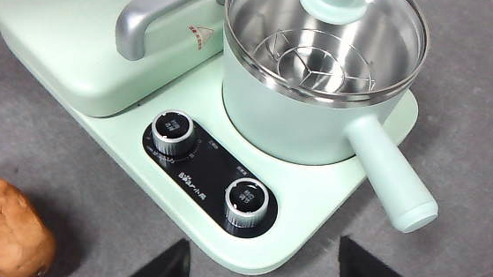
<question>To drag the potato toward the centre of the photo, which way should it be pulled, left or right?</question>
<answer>right</answer>
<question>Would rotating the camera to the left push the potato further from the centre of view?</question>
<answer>no</answer>
